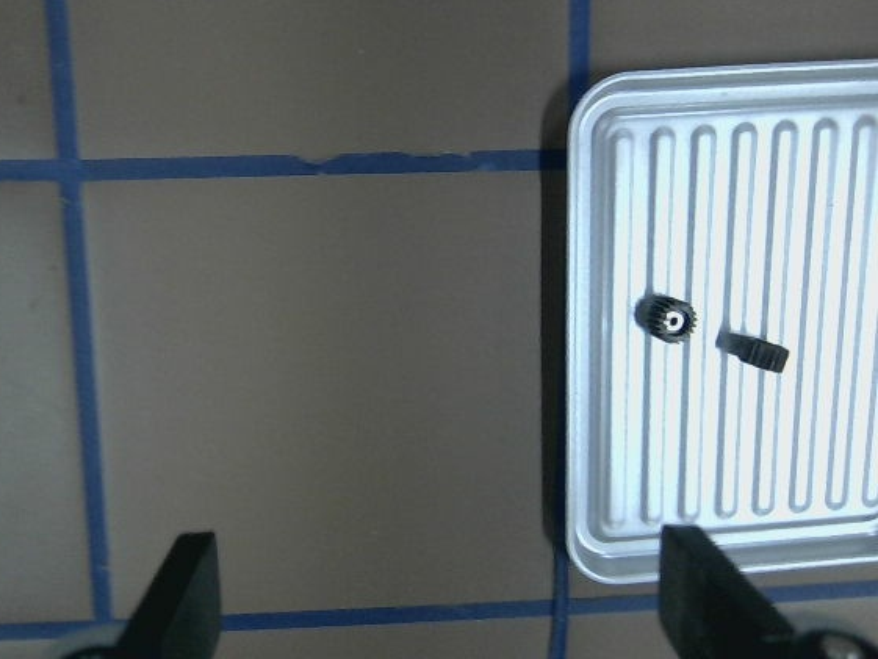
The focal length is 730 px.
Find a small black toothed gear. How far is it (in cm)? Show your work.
Position in the image: (670, 318)
Endpoints: (668, 298), (668, 342)
Size in pixels = 342 − 298 = 44 px
True size ≈ 2.2 cm
Depth = focal length × true size / size in pixels = 730 × 2.2 / 44 = 36.5 cm
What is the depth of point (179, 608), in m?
0.12
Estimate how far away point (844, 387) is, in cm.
38.1
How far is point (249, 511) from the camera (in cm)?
38.0
